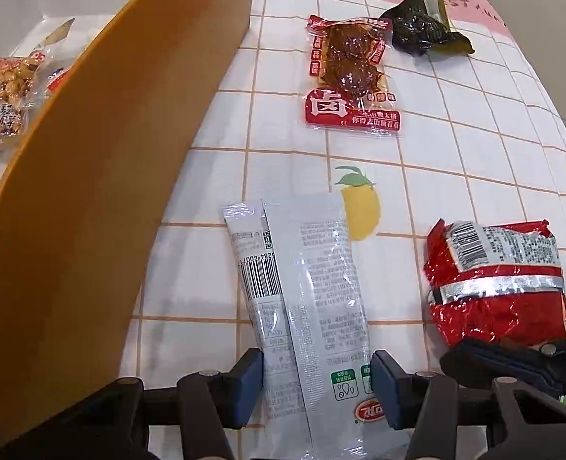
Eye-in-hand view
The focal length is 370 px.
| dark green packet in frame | Yes. |
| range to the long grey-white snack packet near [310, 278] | 0.178 m. |
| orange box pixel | [98, 189] |
